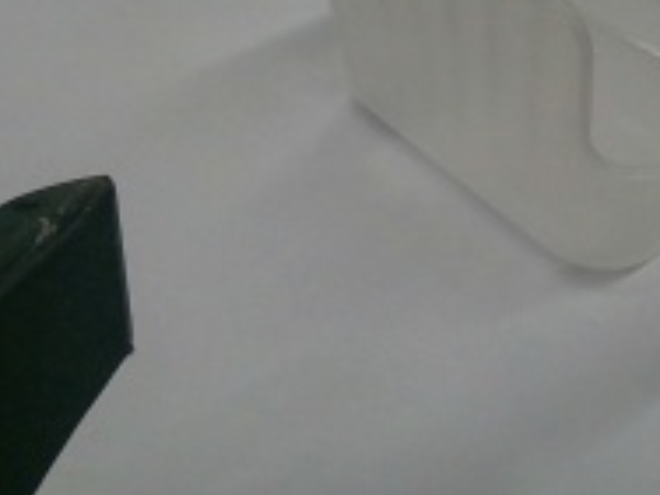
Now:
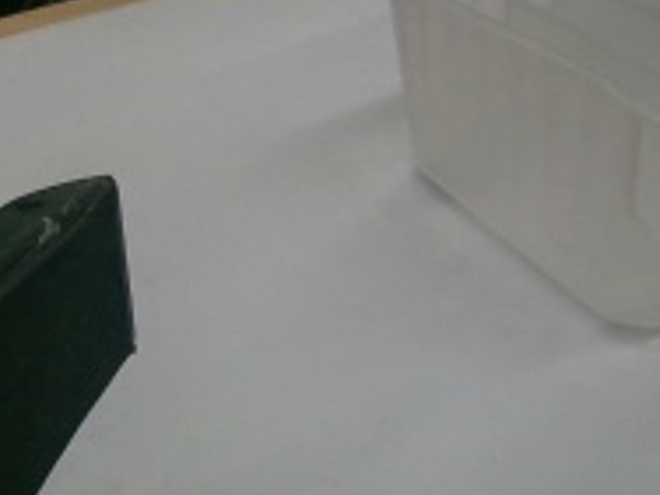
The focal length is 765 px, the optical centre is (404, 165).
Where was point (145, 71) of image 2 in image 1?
[56, 3]
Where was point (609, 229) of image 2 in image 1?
[562, 165]
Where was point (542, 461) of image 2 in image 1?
[493, 429]
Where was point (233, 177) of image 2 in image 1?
[152, 119]
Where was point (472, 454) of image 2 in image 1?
[415, 425]
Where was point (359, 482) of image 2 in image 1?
[289, 465]
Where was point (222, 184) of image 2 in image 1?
[140, 127]
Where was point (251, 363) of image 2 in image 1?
[168, 333]
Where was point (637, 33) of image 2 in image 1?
out of view
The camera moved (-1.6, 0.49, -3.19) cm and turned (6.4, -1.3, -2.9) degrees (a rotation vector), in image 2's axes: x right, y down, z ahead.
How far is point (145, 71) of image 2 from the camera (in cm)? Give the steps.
Same point in image 1: (56, 3)
Lens distortion: small
Corrected for the turn = (56, 3) rotated by (-6.4, 1.3, 2.9) degrees = (89, 75)
Shift in x = 89 - 145 = -56 px
Pixels from centre = 89 - 404 = -315 px
Depth = (focal length · move right - pixels from centre · move ahead) / shift = (765 · (-1.6) - (-315) · (-3.19)) / (-56) = (-1224 - 1004.85) / (-56) = -2228.85 / (-56) = 39.8 cm
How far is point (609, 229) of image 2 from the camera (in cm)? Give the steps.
Same point in image 1: (562, 165)
Lens distortion: small
Corrected for the turn = (562, 165) rotated by (-6.4, 1.3, 2.9) degrees = (579, 260)
Shift in y = 260 - 229 = 31 px
Pixels from centre = 260 - 165 = 95 px
Depth = (focal length · move down - pixels from centre · move ahead) / shift = (765 · 0.49 - 95 · (-3.19)) / 31 = (374.85 - (-303.05)) / 31 = 677.9 / 31 = 21.9 cm
